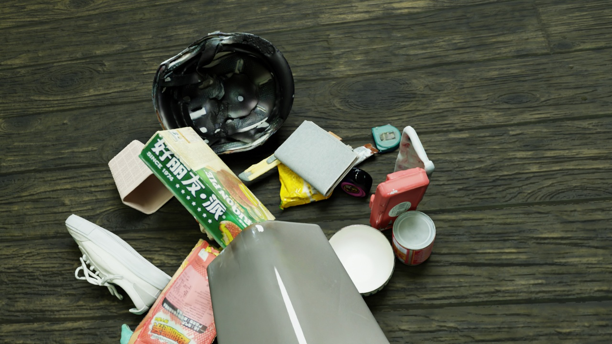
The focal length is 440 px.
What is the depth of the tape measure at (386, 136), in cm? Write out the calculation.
Edge pixels: (374, 140), (401, 134)
True size ≈ 5.4 cm
Apparent size = √((401 - 374)² + (140 - 134)²) = 28 px
Distance = focal length × true size / apparent size = 440 × 5.4 / 28 = 84.9 cm
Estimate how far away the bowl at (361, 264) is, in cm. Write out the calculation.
Edge pixels: (344, 227), (381, 289)
True size ≈ 12.1 cm
Apparent size = √((381 - 344)² + (289 - 227)²) = 72 px
Distance = focal length × true size / apparent size = 440 × 12.1 / 72 = 73.9 cm
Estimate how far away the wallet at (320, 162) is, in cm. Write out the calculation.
Edge pixels: (289, 136), (343, 178)
True size ≈ 12.7 cm
Apparent size = √((343 - 289)² + (178 - 136)²) = 68 px
Distance = focal length × true size / apparent size = 440 × 12.7 / 68 = 82.2 cm
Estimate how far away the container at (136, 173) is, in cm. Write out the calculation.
Edge pixels: (120, 151), (155, 212)
True size ≈ 14.0 cm
Apparent size = √((155 - 120)² + (212 - 151)²) = 70 px
Distance = focal length × true size / apparent size = 440 × 14.0 / 70 = 88.0 cm
